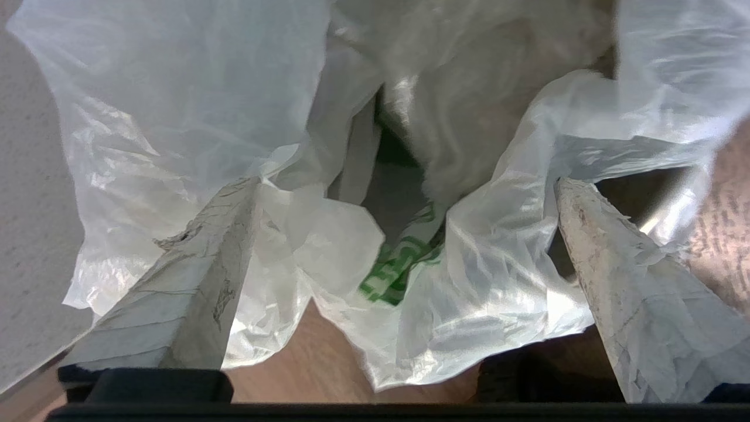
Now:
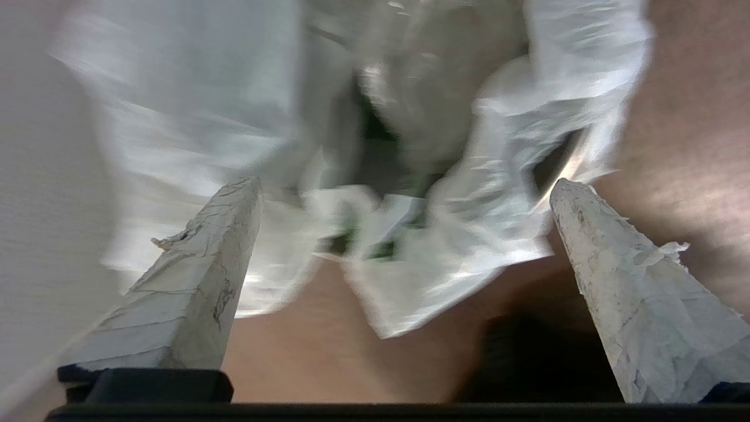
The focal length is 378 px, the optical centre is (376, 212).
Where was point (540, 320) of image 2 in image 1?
[548, 359]
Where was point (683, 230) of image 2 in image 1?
[709, 276]
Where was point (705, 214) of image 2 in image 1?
[734, 260]
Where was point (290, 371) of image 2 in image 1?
[279, 393]
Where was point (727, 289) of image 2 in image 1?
out of view
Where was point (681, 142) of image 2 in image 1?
[713, 183]
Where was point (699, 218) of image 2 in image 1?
[727, 265]
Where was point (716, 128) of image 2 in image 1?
out of view
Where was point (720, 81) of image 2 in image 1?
out of view
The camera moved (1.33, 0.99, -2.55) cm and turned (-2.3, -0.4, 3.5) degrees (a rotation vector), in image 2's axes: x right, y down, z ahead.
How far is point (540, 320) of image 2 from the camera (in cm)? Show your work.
Same point in image 1: (548, 359)
Lens distortion: small
With the camera's turn undone = (548, 359) rotated by (2.3, 0.4, -3.5) degrees = (557, 332)
Disparity in x = 557 − 540 = 17 px
Pixels from centre = 557 − 376 = 181 px
Depth = (focal length × move right − pixels from centre × move ahead) ÷ disparity = (378 × 1.33 − 181 × (-2.55)) ÷ 17 = (502.74 − (-461.55)) ÷ 17 = 964.29 ÷ 17 = 56.7 cm
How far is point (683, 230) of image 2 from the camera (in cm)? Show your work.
Same point in image 1: (709, 276)
Lens distortion: small
With the camera's turn undone = (709, 276) rotated by (2.3, 0.4, -3.5) degrees = (715, 240)
Disparity in x = 715 − 683 = 32 px
Pixels from centre = 715 − 376 = 339 px
Depth = (focal length × move right − pixels from centre × move ahead) ÷ disparity = (378 × 1.33 − 339 × (-2.55)) ÷ 32 = (502.74 − (-864.45)) ÷ 32 = 1367.19 ÷ 32 = 42.7 cm
